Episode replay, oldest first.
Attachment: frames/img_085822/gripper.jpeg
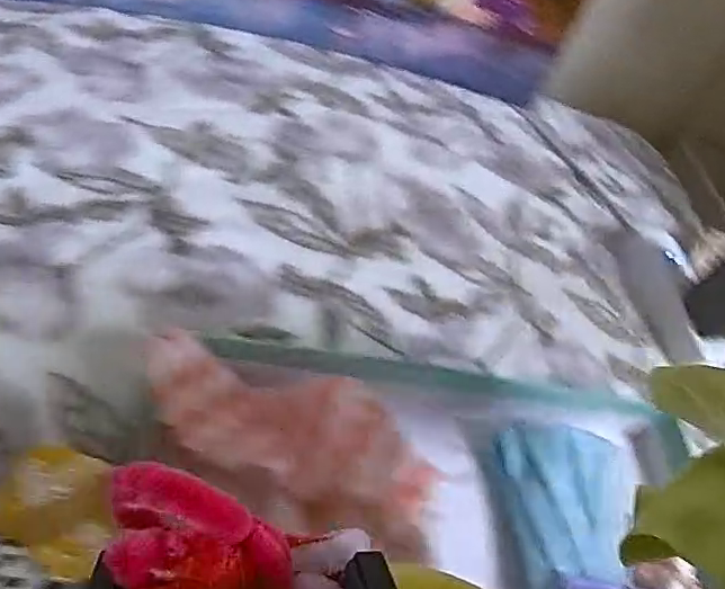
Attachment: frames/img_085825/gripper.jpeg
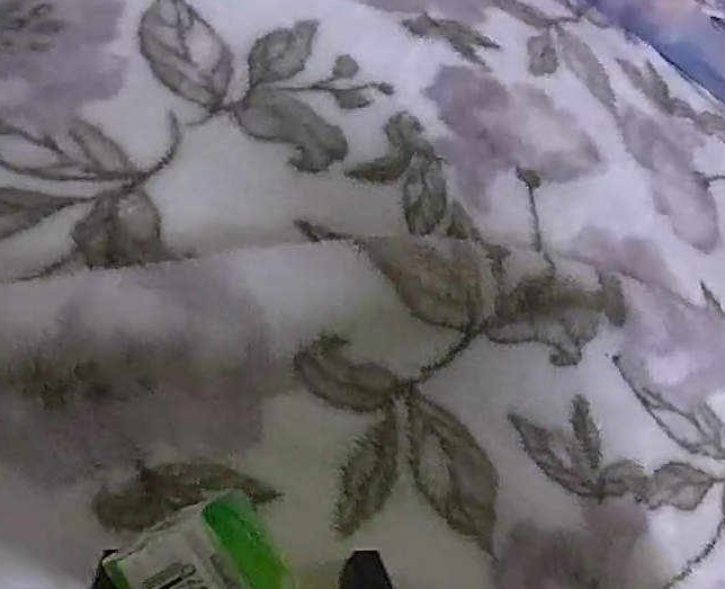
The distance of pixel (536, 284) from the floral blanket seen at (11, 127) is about 14.2 cm.
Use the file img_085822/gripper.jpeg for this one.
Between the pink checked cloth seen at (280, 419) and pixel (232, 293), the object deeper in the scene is pixel (232, 293).
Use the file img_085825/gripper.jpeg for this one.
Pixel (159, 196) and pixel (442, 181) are 8.3 cm apart.
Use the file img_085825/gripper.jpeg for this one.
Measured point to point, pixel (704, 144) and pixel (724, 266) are 6.5 cm apart.
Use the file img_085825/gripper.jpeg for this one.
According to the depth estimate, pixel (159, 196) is 16.4 cm from the camera.
